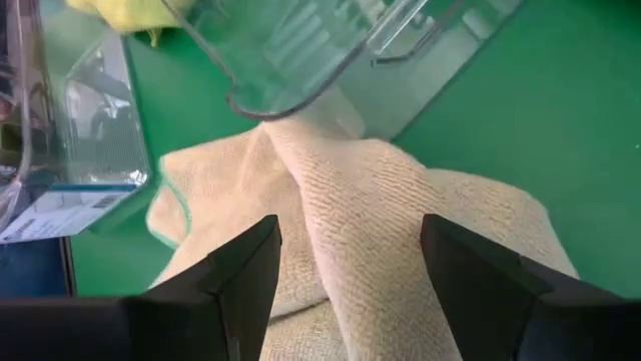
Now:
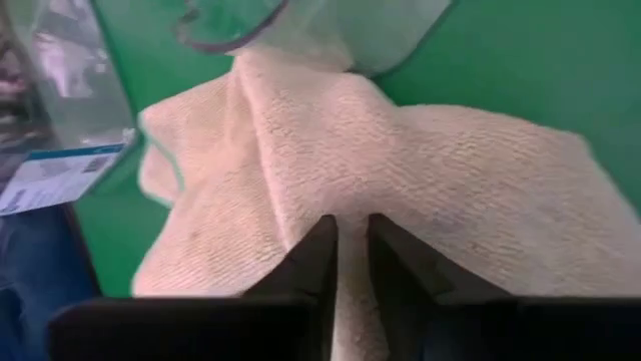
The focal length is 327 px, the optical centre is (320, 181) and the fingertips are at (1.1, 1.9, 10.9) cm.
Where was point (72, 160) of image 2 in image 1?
[86, 195]
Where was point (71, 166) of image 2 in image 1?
[84, 201]
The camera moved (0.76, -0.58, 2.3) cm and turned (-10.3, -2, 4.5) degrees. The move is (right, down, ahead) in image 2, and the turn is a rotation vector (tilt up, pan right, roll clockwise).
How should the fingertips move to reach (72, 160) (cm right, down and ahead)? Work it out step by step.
In image 1: (86, 195)
Lens distortion: small
Without the rotation = (86, 195) rotated by (10.3, 2, -4.5) degrees = (102, 154)
Shift in x = 102 - 72 = 30 px
Pixels from centre = 102 - 320 = -218 px
Depth = (focal length × move right - pixels from centre × move ahead) / shift = (327 × 0.76 - (-218) × 2.3) / 30 = (248.52 - (-501.4)) / 30 = 749.92 / 30 = 25.0 cm
Right of the camera ≈ -19.2 cm
Down from the camera ≈ -1.6 cm
Offset = (right, down, depth) - fingertips = (-19.2, -1.6, 25.0) - (1.1, 1.9, 10.9) = (-20.3, -3.5, 14.1) cm
Between the fingers? no
